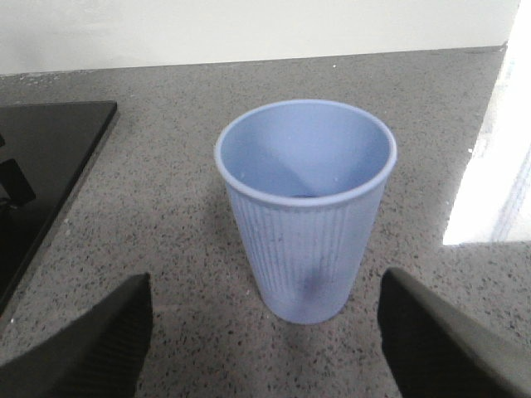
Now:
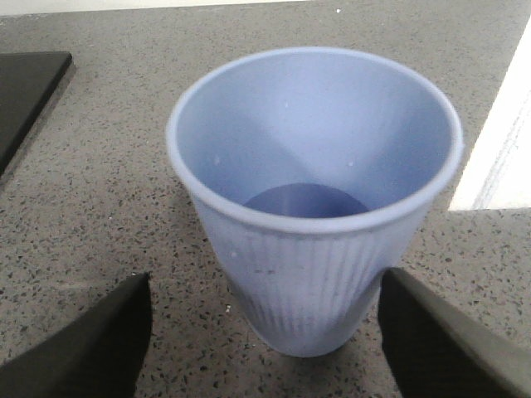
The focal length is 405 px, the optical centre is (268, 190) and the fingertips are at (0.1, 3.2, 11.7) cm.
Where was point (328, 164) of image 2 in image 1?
[320, 179]
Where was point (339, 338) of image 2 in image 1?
[329, 307]
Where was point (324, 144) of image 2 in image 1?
[317, 165]
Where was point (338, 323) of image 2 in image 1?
[326, 288]
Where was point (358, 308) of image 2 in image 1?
[340, 275]
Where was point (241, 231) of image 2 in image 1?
[261, 210]
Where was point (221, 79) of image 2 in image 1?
[246, 120]
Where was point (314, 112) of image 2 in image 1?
[308, 143]
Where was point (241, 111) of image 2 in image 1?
[259, 142]
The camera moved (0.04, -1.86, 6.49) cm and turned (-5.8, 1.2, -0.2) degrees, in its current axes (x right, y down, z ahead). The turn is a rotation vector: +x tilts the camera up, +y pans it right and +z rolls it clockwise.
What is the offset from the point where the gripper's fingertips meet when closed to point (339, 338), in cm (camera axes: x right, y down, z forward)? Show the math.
In image 1: (329, 307)
Lens distortion: small
With the camera's turn undone = (329, 307) rotated by (5.8, -1.2, 0.2) degrees = (319, 264)
Parallax in y = 264 - 338 = -74 px
Pixels from centre = 264 - 190 = 74 px
Depth = (focal length × move down - pixels from centre × move ahead) / parallax = (405 × (-1.86) - 74 × 6.49) / (-74) = (-753.3 - 480.26) / (-74) = -1233.56 / (-74) = 16.7 cm
Right of the camera = (x - centre x) × depth / focal length = (339 - 268) × 16.7 / 405 = 2.9 cm
Down from the camera = (y - centre y) × depth / focal length = (338 - 190) × 16.7 / 405 = 6.1 cm
From the fingertips = (right, down, depth) - fingertips = (2.9, 6.1, 16.7) - (0.1, 3.2, 11.7) = (2.8, 2.9, 5.0) cm
Between the fingers? no
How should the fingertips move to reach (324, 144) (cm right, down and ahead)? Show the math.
In image 1: (317, 165)
Lens distortion: small
With the camera's turn undone = (317, 165) rotated by (5.8, -1.2, 0.2) degrees = (309, 124)
Parallax in y = 124 - 144 = -20 px
Pixels from centre = 124 - 190 = -66 px
Depth = (focal length × move down - pixels from centre × move ahead) / parallax = (405 × (-1.86) - (-66) × 6.49) / (-20) = (-753.3 - (-428.34)) / (-20) = -324.96 / (-20) = 16.2 cm
Right of the camera = (x - centre x) × depth / focal length = (324 - 268) × 16.2 / 405 = 2.2 cm
Down from the camera = (y - centre y) × depth / focal length = (144 - 190) × 16.2 / 405 = -1.8 cm
From the fingertips = (right, down, depth) - fingertips = (2.2, -1.8, 16.2) - (0.1, 3.2, 11.7) = (2.1, -5.0, 4.5) cm
Between the fingers? no
